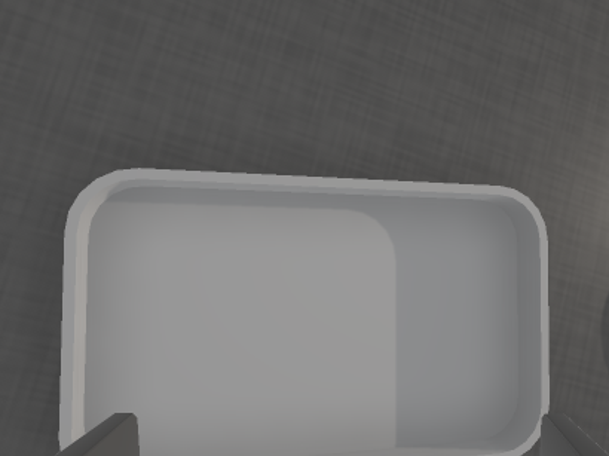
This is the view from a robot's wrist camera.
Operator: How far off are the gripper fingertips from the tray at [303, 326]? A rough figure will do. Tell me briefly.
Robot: It's 21 centimetres.
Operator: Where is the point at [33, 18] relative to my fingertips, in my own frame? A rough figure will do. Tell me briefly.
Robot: You'd move 20 centimetres left, 17 centimetres up and 19 centimetres forward.
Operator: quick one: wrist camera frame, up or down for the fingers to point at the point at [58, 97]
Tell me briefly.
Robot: Shift up, then it points at the point at [58, 97].
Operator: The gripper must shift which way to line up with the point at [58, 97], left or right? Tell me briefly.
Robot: I'm going with left.
